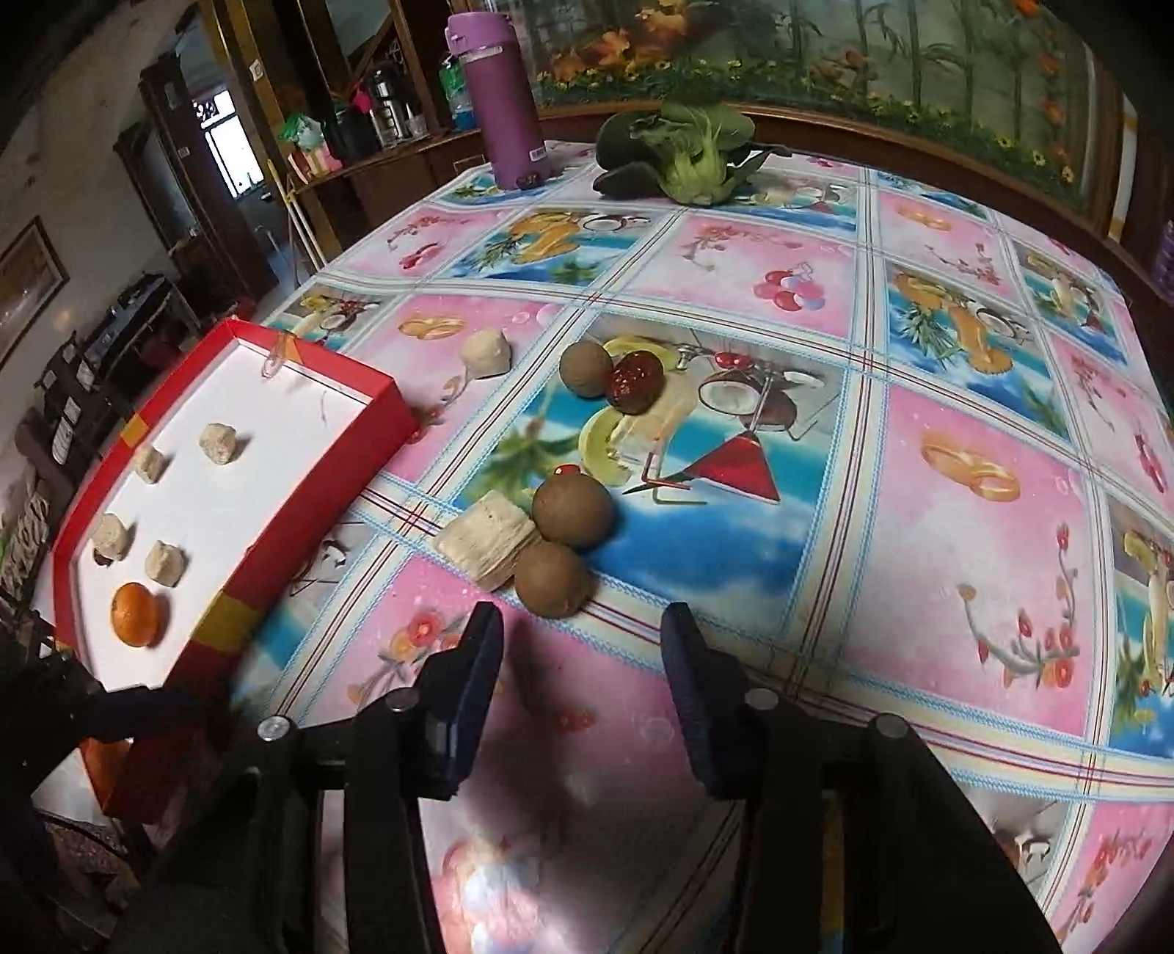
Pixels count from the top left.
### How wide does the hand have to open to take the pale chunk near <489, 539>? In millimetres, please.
Approximately 26mm.

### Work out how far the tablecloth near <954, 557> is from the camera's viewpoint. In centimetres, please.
11.6cm.

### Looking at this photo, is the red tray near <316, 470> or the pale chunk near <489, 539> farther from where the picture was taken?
The red tray is further.

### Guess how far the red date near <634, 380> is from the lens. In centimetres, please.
16.5cm, roughly.

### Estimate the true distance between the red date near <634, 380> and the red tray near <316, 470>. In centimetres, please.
Estimated: 12.6cm.

